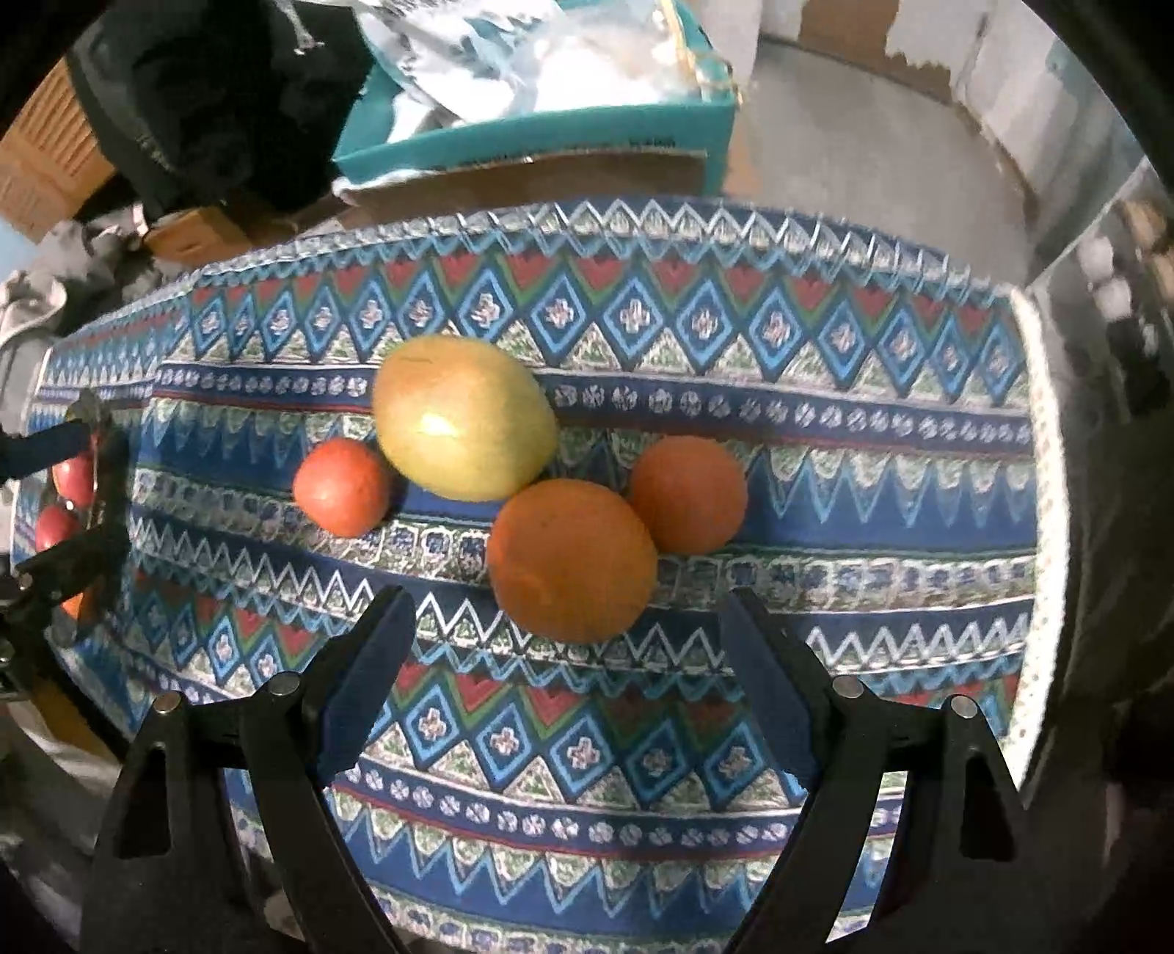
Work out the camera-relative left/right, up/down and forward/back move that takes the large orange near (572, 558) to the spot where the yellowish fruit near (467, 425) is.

37 mm left, 44 mm up and 7 mm forward

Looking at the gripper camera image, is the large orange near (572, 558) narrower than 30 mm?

nope

